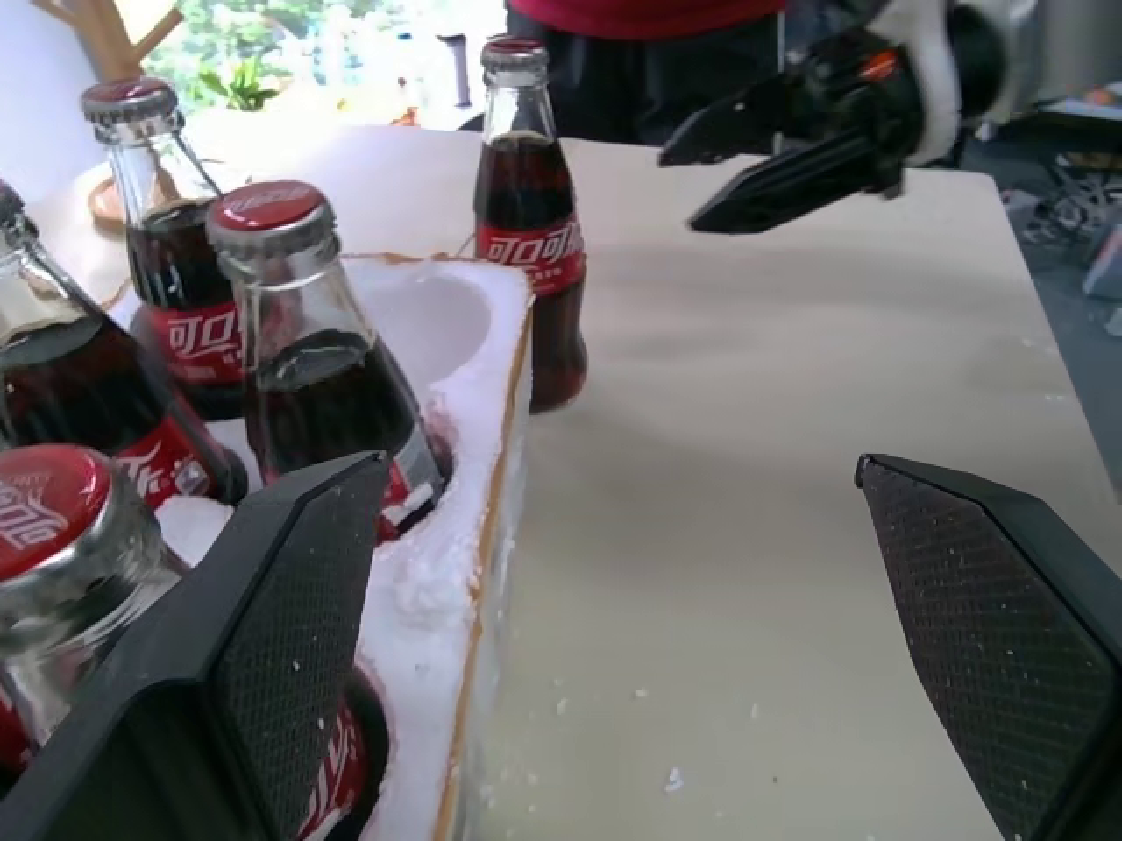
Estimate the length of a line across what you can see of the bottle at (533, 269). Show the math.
Real size ≈ 17.3 cm
Edge pixels: (491, 41), (559, 406)
Size in pixels = sqrt((559 - 491)^2 + (406 - 41)^2) = 371 px
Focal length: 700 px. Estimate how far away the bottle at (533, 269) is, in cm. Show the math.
Depth = focal length * real size / size in pixels = 700 * 17.3 / 371 = 32.6 cm
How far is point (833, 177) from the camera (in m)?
0.289
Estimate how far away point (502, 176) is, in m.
0.299
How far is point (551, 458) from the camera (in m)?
0.346
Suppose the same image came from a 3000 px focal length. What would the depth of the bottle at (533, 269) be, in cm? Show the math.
Depth = focal length * real size / size in pixels = 3000 * 17.3 / 371 = 139.9 cm
